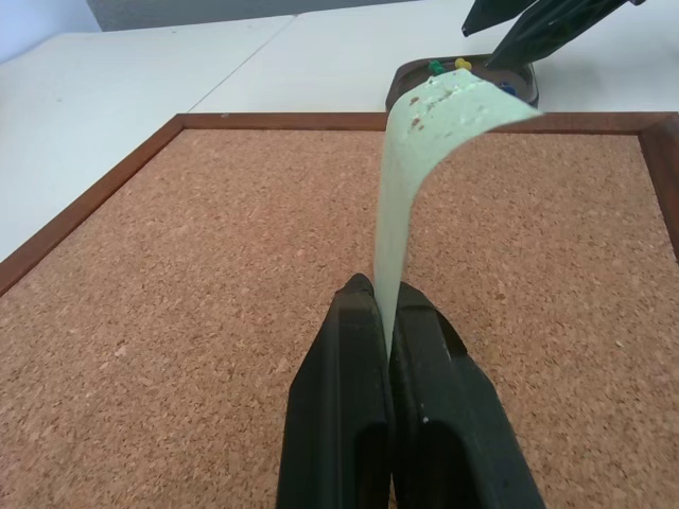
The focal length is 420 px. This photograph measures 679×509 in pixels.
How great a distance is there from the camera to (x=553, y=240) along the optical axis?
6.08 inches

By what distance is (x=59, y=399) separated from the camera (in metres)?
0.138

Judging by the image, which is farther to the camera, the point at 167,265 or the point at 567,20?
the point at 567,20

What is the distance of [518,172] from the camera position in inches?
7.36

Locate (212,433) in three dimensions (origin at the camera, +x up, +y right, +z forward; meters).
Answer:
(-0.051, -0.037, 0.121)

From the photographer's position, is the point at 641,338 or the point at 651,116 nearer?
the point at 641,338

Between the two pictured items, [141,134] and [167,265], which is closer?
[167,265]

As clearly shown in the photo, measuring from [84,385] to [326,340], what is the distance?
114mm

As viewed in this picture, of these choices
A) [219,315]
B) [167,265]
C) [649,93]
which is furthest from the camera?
[649,93]

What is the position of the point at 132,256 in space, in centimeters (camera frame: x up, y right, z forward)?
(0.1, -9.3, 18.7)

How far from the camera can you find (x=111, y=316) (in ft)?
0.532

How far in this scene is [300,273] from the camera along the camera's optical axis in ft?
0.536

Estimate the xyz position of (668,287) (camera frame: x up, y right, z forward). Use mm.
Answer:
(-10, 105, 132)

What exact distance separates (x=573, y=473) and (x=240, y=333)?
105mm

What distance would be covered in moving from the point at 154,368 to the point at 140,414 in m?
0.016

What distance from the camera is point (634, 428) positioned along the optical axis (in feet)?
0.343

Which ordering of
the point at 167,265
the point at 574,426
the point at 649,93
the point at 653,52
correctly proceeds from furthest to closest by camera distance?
1. the point at 653,52
2. the point at 649,93
3. the point at 167,265
4. the point at 574,426

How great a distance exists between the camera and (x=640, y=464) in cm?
9.9

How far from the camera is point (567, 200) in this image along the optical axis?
16.8cm

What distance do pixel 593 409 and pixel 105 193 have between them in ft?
0.799

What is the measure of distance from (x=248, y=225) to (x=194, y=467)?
10.5cm

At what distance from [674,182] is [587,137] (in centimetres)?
4.7

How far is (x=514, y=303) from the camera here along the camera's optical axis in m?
0.137
